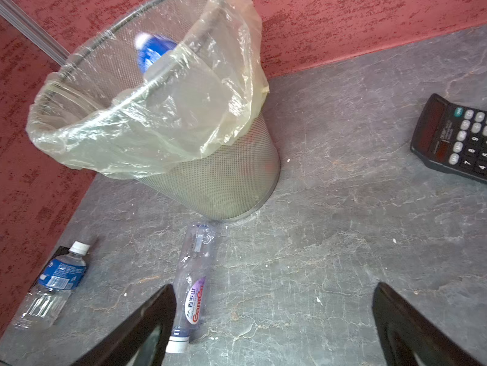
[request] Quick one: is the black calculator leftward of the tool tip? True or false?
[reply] False.
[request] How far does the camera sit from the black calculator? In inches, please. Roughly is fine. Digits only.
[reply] 12
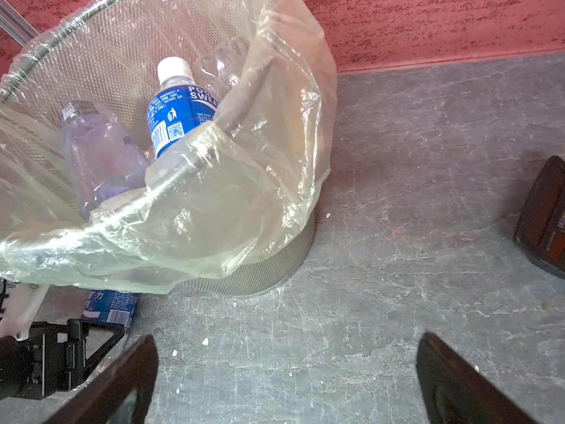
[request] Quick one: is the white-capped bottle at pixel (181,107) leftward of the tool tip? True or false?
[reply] True.
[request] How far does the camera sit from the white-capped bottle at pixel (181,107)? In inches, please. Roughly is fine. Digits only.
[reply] 9
